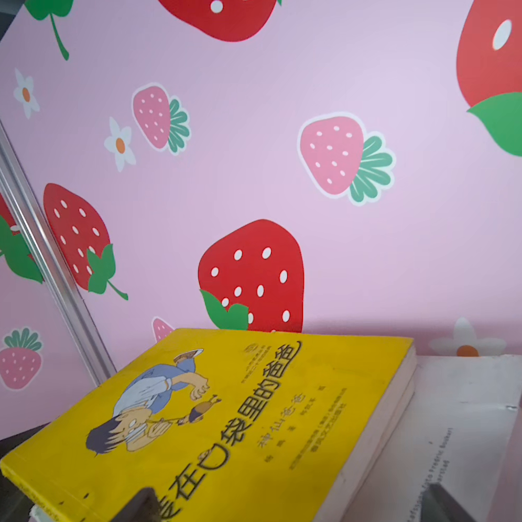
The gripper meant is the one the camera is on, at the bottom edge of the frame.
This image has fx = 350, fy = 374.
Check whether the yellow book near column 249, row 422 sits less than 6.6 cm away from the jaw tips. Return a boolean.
False
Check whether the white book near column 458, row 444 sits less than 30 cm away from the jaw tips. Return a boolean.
True
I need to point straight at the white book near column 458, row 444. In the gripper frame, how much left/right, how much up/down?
8.3 cm to the right / 4.4 cm down
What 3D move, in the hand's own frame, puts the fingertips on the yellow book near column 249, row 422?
2.2 cm to the left / 5.7 cm down / 9.0 cm forward
